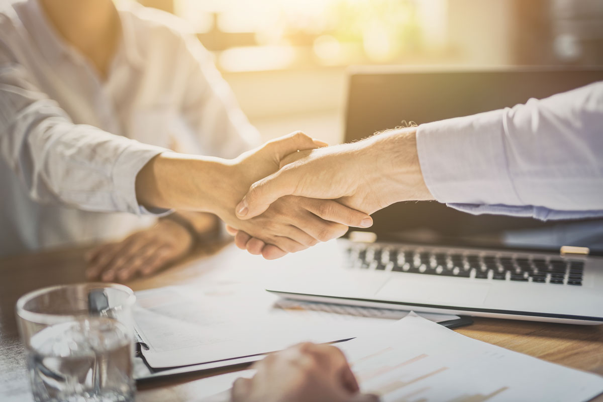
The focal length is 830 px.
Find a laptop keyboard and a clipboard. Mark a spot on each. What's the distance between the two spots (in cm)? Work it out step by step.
Laptop keyboard: at (467, 265), depth ≈ 82.4 cm
Clipboard: at (227, 363), depth ≈ 66.7 cm
Difference in the image plane ≈ 23.3 cm
Depth difference = 82.4 - 66.7 = 15.7 cm
Total distance = √(difference in the image plane² + depth difference²) = √(23.3² + 15.7²) = 28.1 cm
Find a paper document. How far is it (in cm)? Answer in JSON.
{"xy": [240, 324], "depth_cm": 74.0}
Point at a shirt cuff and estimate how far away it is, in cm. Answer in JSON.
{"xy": [466, 160], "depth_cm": 74.4}
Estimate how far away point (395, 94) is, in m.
1.010
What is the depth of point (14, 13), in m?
1.123
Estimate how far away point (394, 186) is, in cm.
80.8
